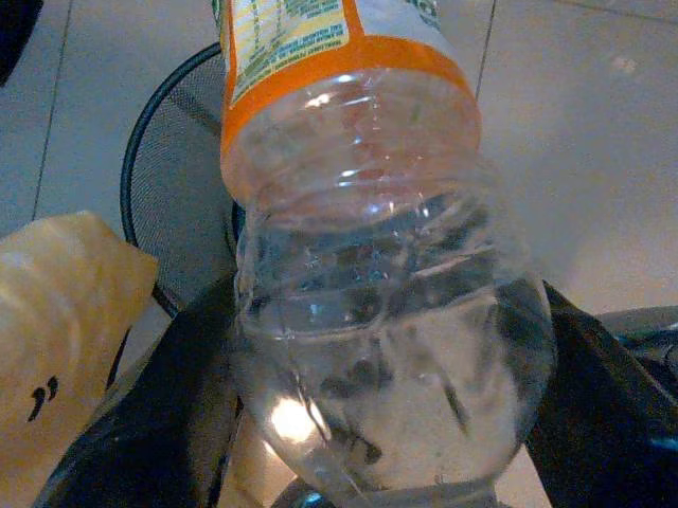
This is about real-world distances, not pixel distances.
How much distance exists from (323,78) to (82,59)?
661mm

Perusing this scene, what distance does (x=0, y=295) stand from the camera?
21.9 centimetres

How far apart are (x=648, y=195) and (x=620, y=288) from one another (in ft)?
0.436

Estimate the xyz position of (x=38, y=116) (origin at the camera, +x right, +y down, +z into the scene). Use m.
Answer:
(-0.419, -0.188, 0.593)

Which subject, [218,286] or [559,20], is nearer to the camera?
[218,286]

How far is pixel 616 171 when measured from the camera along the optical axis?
0.583 m

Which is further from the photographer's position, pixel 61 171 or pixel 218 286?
pixel 61 171

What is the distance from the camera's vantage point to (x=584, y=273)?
0.586 m

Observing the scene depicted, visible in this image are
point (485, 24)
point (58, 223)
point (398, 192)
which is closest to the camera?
point (398, 192)

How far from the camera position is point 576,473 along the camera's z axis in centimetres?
7.0

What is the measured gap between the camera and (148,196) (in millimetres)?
371

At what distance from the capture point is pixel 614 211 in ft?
1.922

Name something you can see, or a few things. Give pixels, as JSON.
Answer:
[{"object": "clear plastic bottle", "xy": [381, 266]}]

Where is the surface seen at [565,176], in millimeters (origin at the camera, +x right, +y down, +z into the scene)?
(301, -104, 581)

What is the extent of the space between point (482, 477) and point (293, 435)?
3.1 centimetres

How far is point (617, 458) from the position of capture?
0.198ft

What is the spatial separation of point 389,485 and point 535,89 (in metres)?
0.616

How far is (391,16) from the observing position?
0.080 metres
